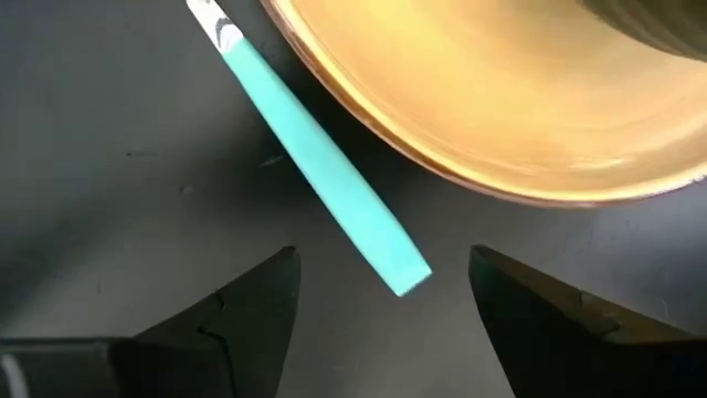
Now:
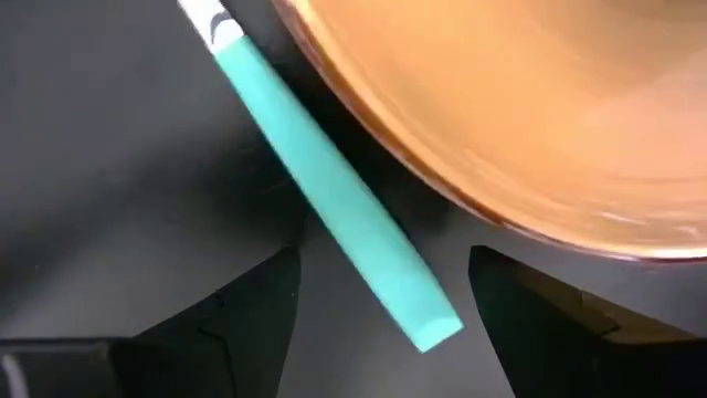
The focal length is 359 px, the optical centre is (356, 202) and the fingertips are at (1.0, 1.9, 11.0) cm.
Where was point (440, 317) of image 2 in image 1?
[412, 265]
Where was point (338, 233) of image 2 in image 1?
[327, 197]
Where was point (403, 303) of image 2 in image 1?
[382, 254]
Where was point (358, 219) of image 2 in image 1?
[344, 189]
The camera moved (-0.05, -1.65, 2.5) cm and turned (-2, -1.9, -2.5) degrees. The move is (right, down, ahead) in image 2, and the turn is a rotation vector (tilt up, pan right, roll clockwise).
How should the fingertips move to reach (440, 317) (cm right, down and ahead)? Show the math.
Match in image 1: (412, 265)
Lens distortion: small
With the camera's turn undone = (412, 265) rotated by (2, 1.9, 2.5) degrees = (421, 255)
Shift in y = 255 − 317 = -62 px
Pixels from centre = 255 − 202 = 53 px
Depth = (focal length × move down − pixels from centre × move ahead) / shift = (359 × (-1.65) − 53 × 2.5) / (-62) = (-592.35 − 132.5) / (-62) = -724.85 / (-62) = 11.7 cm
Right of the camera = (x − centre x) × depth / focal length = (440 − 356) × 11.7 / 359 = 2.7 cm
Down from the camera = (y − centre y) × depth / focal length = (317 − 202) × 11.7 / 359 = 3.7 cm
Offset = (right, down, depth) − fingertips = (2.7, 3.7, 11.7) − (1.0, 1.9, 11.0) = (1.7, 1.8, 0.7) cm
Between the fingers? no
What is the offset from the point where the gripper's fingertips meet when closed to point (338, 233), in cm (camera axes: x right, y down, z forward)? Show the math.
Match in image 1: (327, 197)
Lens distortion: small
With the camera's turn undone = (327, 197) rotated by (2, 1.9, 2.5) degrees = (339, 183)
Shift in y = 183 − 233 = -50 px
Pixels from centre = 183 − 202 = -19 px
Depth = (focal length × move down − pixels from centre × move ahead) / shift = (359 × (-1.65) − (-19) × 2.5) / (-50) = (-592.35 − (-47.5)) / (-50) = -544.85 / (-50) = 10.9 cm
Right of the camera = (x − centre x) × depth / focal length = (338 − 356) × 10.9 / 359 = -0.5 cm
Down from the camera = (y − centre y) × depth / focal length = (233 − 202) × 10.9 / 359 = 0.9 cm
Offset = (right, down, depth) − fingertips = (-0.5, 0.9, 10.9) − (1.0, 1.9, 11.0) = (-1.5, -1.0, -0.1) cm
Between the fingers? yes
